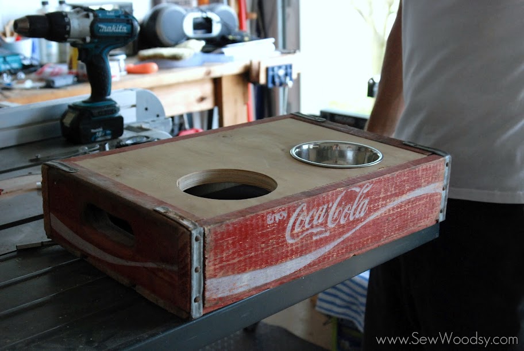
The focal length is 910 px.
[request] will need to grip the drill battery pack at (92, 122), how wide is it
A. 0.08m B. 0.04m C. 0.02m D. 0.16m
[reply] A. 0.08m
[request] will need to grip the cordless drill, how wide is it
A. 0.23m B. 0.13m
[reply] A. 0.23m
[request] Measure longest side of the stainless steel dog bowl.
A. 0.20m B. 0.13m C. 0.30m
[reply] B. 0.13m
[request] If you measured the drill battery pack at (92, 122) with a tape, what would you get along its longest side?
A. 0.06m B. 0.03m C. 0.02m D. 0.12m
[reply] D. 0.12m
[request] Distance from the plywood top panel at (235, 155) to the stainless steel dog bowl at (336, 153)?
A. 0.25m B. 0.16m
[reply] B. 0.16m
